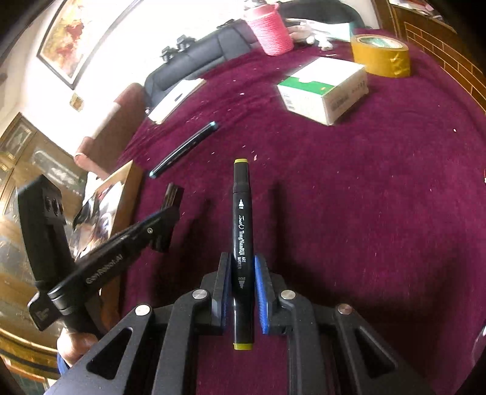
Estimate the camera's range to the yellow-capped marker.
12.4 cm
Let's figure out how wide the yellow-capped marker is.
1.4 cm
